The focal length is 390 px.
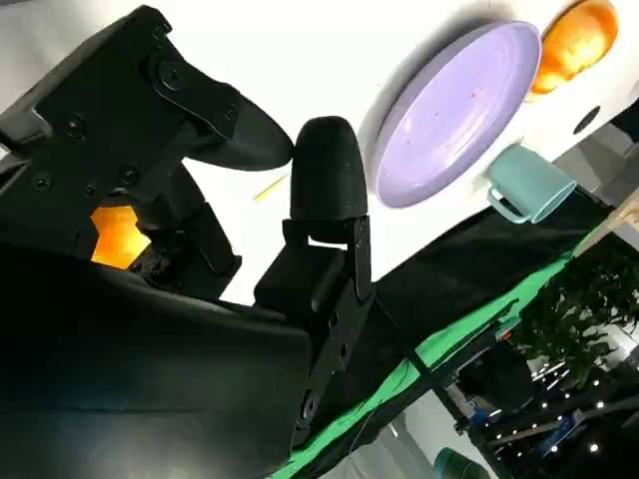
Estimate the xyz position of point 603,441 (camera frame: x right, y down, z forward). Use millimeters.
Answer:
(3281, 2304, 4486)

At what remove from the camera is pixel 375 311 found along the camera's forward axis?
0.99 m

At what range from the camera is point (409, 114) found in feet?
1.08

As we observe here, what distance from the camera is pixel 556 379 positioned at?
4301 mm

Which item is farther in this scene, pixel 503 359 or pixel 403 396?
pixel 503 359

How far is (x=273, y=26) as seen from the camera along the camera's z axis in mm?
205

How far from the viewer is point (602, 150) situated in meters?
1.84

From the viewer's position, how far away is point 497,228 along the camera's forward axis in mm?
1100

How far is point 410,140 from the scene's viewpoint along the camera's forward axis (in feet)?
1.19

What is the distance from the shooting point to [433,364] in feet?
3.65

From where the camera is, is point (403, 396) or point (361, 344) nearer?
point (361, 344)

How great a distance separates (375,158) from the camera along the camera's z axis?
1.092 feet

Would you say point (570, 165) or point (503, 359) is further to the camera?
point (503, 359)

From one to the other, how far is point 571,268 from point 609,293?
1.292 ft

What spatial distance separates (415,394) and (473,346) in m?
0.27

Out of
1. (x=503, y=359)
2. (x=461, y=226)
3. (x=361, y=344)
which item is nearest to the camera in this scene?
(x=361, y=344)

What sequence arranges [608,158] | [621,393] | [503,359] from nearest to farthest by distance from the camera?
[608,158] < [503,359] < [621,393]

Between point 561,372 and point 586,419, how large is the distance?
981 mm

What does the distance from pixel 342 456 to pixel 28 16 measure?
4.268ft

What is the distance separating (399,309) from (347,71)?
80.7 cm

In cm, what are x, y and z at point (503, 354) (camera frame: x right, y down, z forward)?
(138.0, 84.1, 292.5)

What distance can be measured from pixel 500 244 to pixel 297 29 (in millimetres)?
996

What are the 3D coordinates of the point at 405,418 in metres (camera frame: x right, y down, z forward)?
(0.351, 0.721, 1.597)
